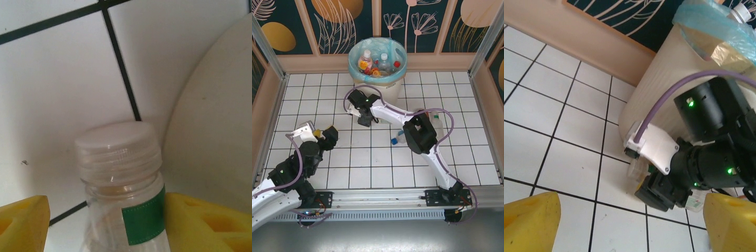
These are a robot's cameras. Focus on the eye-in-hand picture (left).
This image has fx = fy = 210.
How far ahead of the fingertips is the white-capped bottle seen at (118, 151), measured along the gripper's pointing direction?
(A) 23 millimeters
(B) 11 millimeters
B
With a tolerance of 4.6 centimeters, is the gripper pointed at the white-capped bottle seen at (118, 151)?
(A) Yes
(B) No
A
